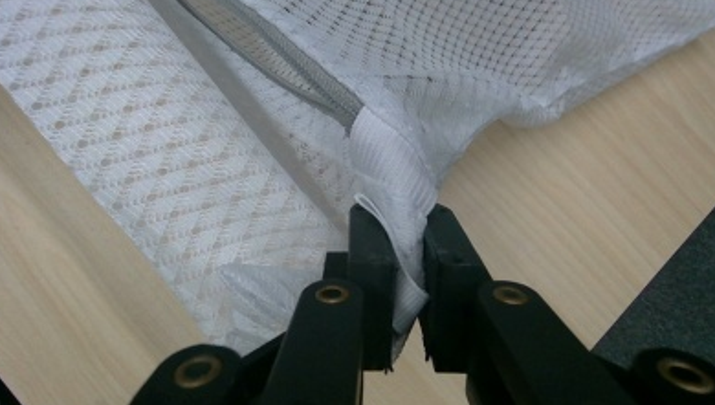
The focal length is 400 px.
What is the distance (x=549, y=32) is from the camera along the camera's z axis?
10.79 inches

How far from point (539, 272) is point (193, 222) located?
233mm

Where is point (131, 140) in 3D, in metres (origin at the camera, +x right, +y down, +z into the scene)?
(-0.093, -0.026, 0.165)

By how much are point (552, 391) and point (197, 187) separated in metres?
0.15

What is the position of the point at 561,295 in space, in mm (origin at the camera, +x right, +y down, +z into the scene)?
(145, 66, 279)

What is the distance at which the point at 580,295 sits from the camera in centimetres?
28.1

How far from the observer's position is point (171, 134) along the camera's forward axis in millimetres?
167

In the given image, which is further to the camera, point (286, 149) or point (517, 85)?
point (517, 85)

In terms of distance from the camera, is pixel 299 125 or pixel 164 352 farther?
pixel 164 352

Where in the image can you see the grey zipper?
(277, 63)

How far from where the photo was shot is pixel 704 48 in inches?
12.88

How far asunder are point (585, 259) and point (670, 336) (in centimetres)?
89.6

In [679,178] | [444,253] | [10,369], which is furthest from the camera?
[679,178]

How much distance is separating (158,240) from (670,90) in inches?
15.06

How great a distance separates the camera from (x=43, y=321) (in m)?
0.25

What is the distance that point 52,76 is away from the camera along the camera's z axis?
0.16 metres

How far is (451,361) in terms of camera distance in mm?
79

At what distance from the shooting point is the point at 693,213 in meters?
0.30
